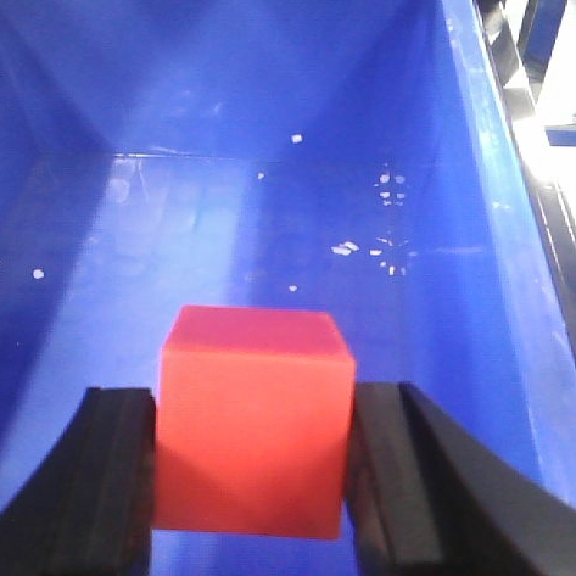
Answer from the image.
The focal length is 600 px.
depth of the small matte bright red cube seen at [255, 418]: 10.4 centimeters
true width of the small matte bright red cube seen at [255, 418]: 3.3 centimeters
